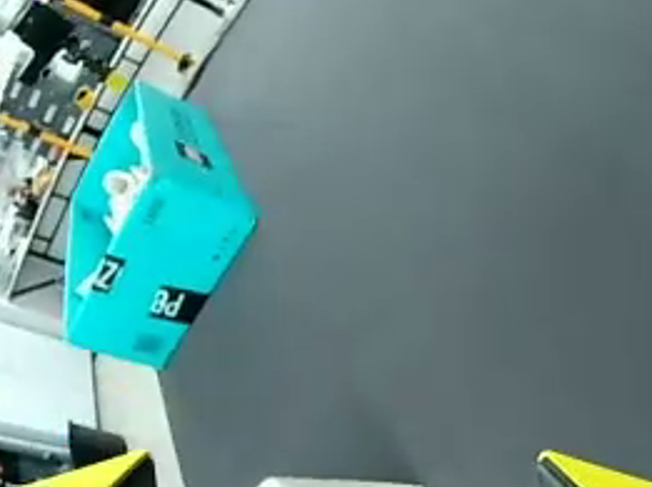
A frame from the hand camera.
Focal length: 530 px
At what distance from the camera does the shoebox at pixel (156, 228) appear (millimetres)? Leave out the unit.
614
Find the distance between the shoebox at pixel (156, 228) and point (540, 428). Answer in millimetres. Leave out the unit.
481
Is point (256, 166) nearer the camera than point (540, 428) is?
no
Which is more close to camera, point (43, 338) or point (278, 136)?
point (278, 136)
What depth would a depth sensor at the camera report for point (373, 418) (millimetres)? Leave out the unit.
416
